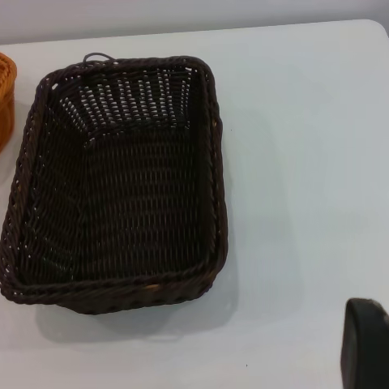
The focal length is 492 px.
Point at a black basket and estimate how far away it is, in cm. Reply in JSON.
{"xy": [115, 186], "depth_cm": 59.3}
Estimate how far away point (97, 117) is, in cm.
63.7
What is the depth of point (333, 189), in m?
0.59
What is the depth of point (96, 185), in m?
0.59
